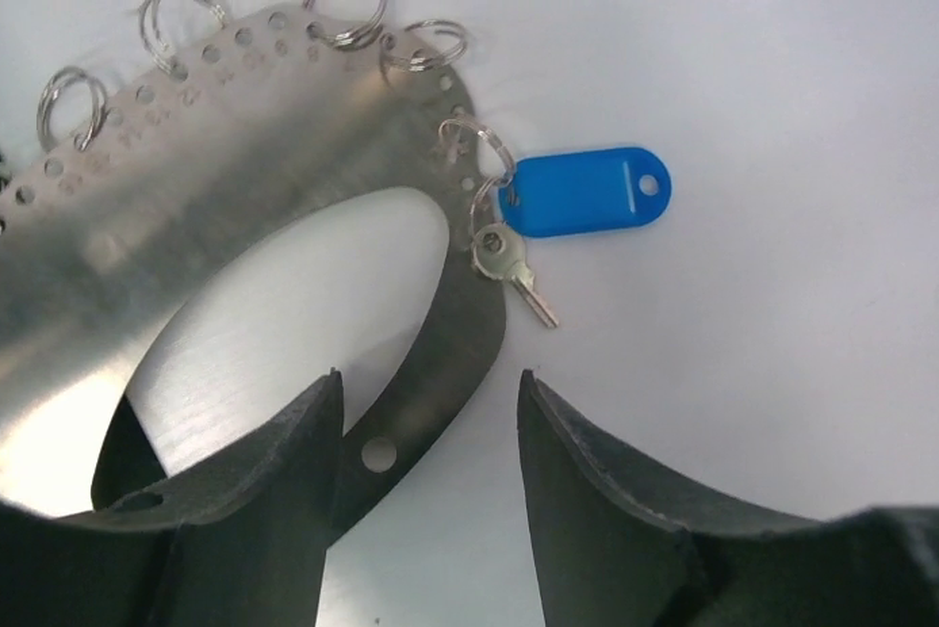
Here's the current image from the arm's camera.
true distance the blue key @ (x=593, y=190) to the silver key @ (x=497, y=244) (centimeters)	3.1
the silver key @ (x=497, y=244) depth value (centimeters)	16.0
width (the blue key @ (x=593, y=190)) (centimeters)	2.2
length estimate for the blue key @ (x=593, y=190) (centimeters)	4.9
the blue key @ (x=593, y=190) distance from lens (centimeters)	16.1
